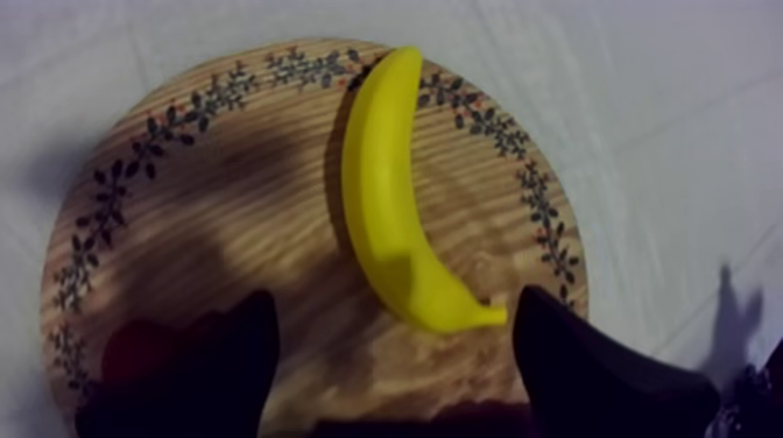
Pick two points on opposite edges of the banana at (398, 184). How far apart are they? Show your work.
True size ≈ 13.6 cm
Edge pixels: (364, 82), (447, 332)
Size in pixels = sqrt((447 - 364)^2 + (332 - 82)^2) = 263 px
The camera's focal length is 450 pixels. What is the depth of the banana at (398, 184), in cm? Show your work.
Distance from the camera = focal length * true size / size in pixels = 450 * 13.6 / 263 = 23.3 cm
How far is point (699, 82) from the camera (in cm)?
34.5
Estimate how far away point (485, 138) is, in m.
0.252
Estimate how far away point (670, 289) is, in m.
0.318
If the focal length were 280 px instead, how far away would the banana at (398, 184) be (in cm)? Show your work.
Distance from the camera = focal length * true size / size in pixels = 280 * 13.6 / 263 = 14.5 cm
